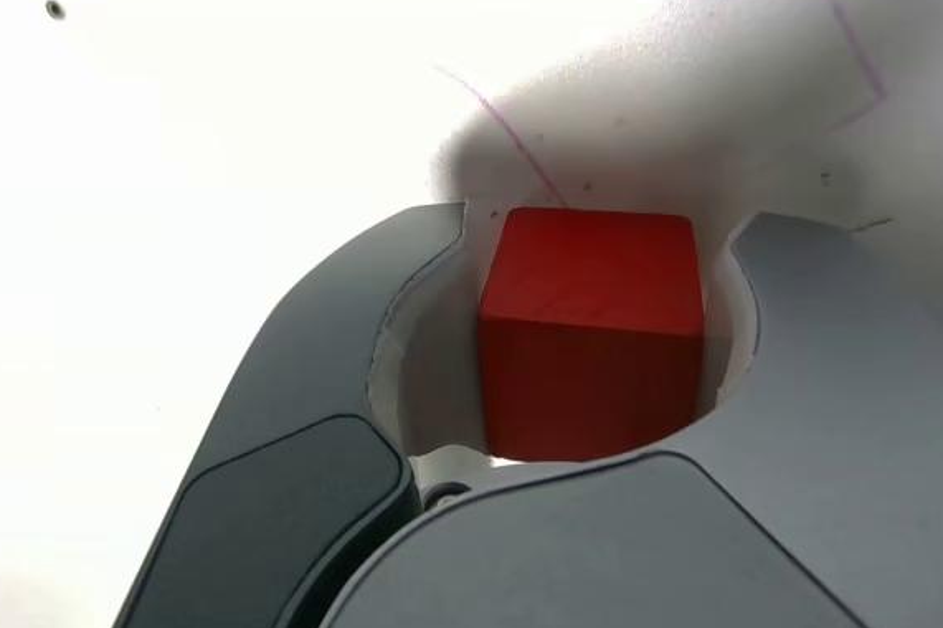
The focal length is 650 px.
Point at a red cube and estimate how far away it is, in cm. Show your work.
Position in the image: (593, 318)
Endpoints: (479, 334), (702, 334)
Apparent span = 702 − 479 = 223 px
Physical span ≈ 3.7 cm
Depth = focal length × physical span ÷ apparent span = 650 × 3.7 ÷ 223 = 10.8 cm
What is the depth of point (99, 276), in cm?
19.4
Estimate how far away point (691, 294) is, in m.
0.11
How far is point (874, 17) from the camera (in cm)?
10.9
